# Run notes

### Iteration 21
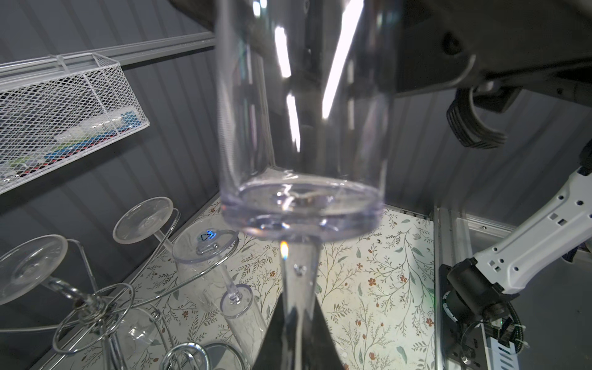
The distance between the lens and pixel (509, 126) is 48.4 cm.

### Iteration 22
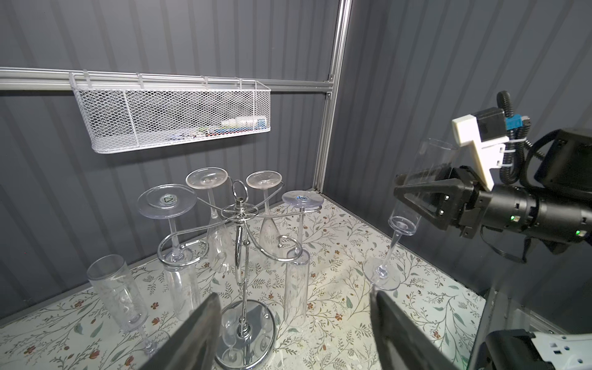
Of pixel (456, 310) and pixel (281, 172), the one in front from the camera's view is pixel (456, 310).
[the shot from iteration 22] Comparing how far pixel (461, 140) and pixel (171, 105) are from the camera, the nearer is pixel (461, 140).
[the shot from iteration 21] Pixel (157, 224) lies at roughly 25.4 cm from the camera.

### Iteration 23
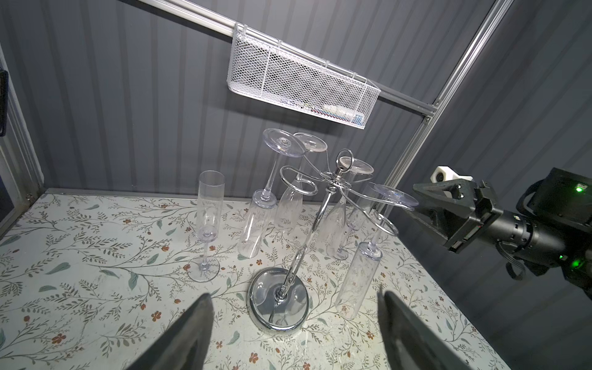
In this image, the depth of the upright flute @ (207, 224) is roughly 40.4 cm.
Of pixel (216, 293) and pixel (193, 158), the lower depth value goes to pixel (216, 293).
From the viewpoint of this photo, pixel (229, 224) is 63.0 cm away.
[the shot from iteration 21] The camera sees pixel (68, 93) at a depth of 33.0 cm.
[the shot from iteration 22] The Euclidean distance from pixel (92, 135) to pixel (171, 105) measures 14.3 cm.
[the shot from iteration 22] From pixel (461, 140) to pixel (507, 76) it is 44.3 cm.
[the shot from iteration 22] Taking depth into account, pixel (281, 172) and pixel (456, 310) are 71.0 cm apart.
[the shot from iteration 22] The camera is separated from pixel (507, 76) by 50.6 cm.
